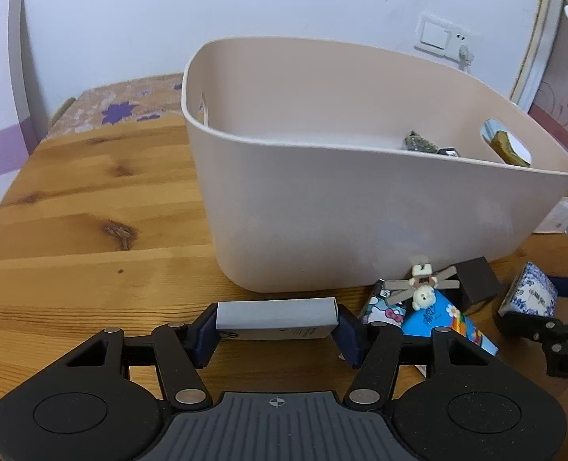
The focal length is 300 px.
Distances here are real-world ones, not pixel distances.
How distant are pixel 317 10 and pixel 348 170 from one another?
0.509 meters

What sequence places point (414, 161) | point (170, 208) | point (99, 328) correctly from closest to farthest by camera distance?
point (414, 161)
point (99, 328)
point (170, 208)

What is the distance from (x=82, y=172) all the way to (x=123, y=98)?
0.204 meters

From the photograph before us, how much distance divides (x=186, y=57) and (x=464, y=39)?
2.018 feet

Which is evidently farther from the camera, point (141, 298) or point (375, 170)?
point (141, 298)

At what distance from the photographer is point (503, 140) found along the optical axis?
297 mm

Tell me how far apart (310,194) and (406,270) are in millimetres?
101

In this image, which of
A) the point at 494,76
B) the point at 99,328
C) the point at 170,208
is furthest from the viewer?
the point at 494,76

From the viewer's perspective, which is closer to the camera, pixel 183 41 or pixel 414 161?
pixel 414 161

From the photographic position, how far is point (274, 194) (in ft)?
0.366

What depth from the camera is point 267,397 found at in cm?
6.0

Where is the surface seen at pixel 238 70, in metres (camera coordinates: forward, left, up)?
(0.240, 0.041, 0.148)

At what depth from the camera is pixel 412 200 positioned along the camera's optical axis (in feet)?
0.393

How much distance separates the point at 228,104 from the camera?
0.260 m

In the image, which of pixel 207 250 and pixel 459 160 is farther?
pixel 207 250

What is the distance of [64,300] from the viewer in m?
0.167

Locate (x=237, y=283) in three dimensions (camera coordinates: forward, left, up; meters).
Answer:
(0.178, 0.029, -0.033)

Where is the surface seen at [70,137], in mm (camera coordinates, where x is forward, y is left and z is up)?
(314, 293, 132)

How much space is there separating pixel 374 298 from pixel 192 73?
0.174 meters

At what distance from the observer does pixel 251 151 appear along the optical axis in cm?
9.6

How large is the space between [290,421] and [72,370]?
0.193 ft

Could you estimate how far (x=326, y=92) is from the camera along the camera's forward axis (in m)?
0.275

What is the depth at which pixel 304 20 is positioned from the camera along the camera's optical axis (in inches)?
17.54
